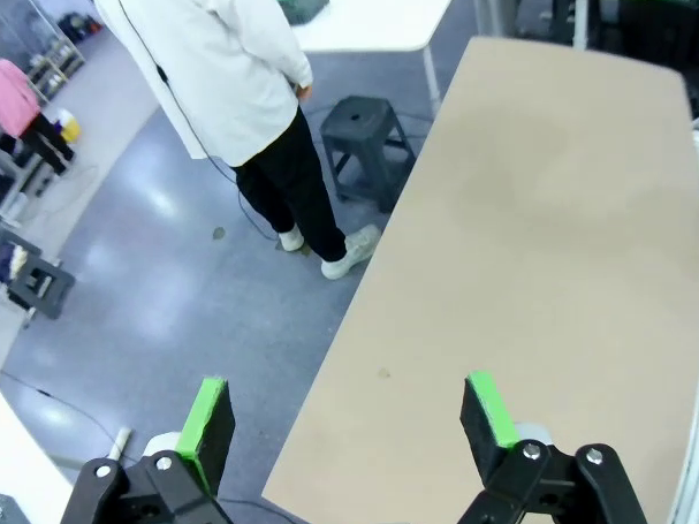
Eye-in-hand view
[INFO] range to the tan table at (555, 217) (m): 0.68
[INFO] the surface at (119, 127) z distance from camera (m): 3.30
[INFO] distance from camera to the surface at (384, 237) (m): 0.76
[INFO] true distance the surface at (650, 270) to the tan table at (555, 217) (m): 0.20
[INFO] 3D dist the surface at (119, 127) to the surface at (66, 305) (m): 1.84
[INFO] distance between the surface at (53, 42) and the surface at (166, 324) (m): 4.22
[INFO] straight-line distance the surface at (276, 440) to the surface at (384, 237) (m): 1.12
